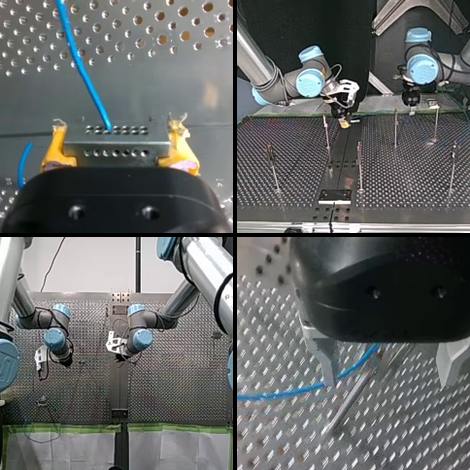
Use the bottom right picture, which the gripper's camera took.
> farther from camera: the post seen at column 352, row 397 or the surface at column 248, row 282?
The surface at column 248, row 282.
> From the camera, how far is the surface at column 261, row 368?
Roughly 32.5 cm.
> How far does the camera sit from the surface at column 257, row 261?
Roughly 42.3 cm.
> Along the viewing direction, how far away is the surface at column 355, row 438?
Roughly 31.2 cm.
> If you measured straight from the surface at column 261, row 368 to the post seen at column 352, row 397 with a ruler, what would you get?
Roughly 11.7 cm.
